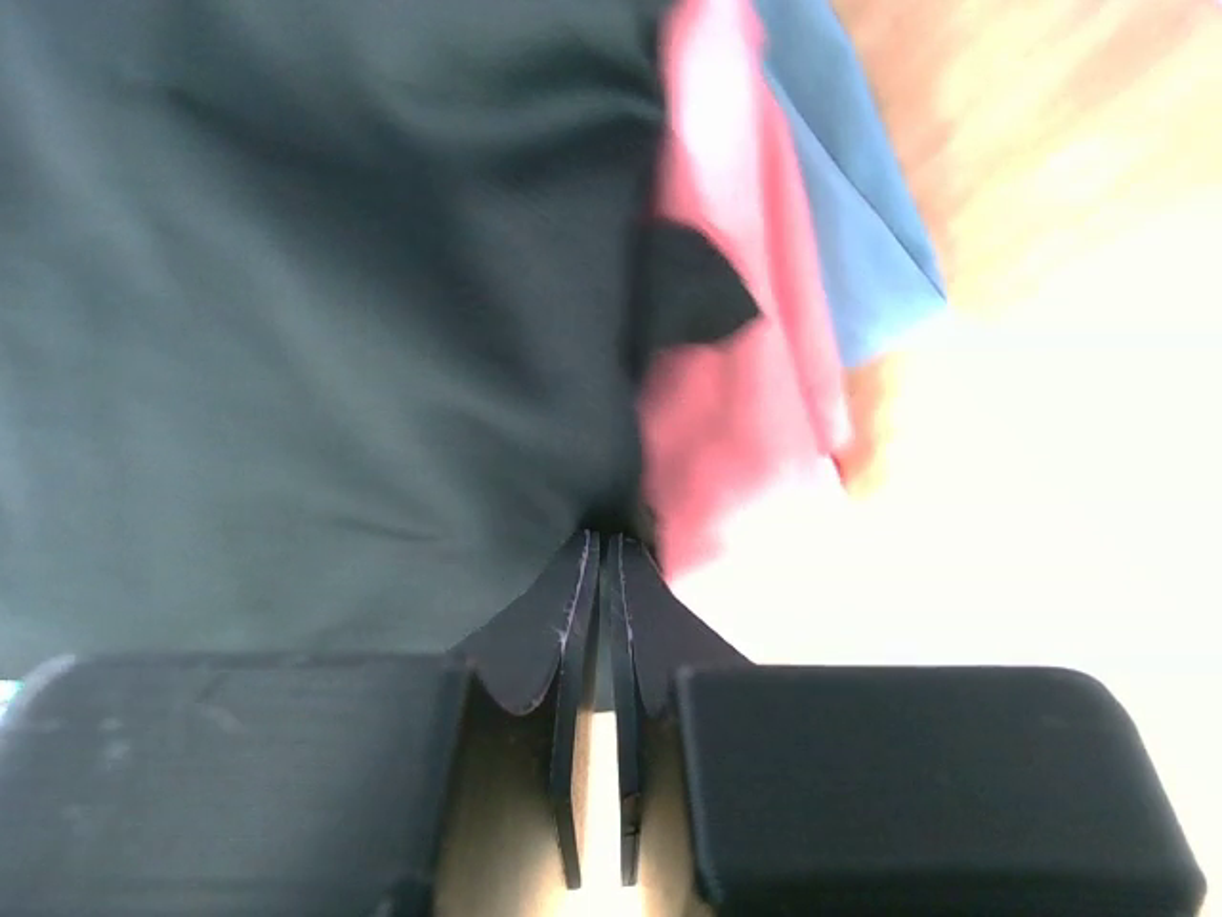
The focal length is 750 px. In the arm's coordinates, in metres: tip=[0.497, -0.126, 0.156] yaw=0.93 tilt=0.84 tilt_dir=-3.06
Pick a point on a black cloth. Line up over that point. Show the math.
Black cloth: pixel (329, 247)
Spot straight below the gripper: (662, 515)
Gap right in the picture: about -0.050 m
Gap up in the picture: about 0.057 m
Picture right, in the arm's axes = (cos(yaw), sin(yaw)) = (cos(0.93), sin(0.93)) = (0.598, 0.802)
Picture up, in the arm's axes = (-sin(yaw), cos(yaw)) = (-0.802, 0.598)
Move = gap right * picture right + gap up * picture up = -0.050 * (0.598, 0.802) + 0.057 * (-0.802, 0.598) = (-0.076, -0.006) m
Goal = tip + move = (0.497, -0.126) + (-0.076, -0.006) = (0.421, -0.132) m
Distance to move = sqrt((-0.076)^2 + (-0.006)^2) = 0.076 m
Lined up already (within 0.02 m)? 0.076 >= 0.02, so no
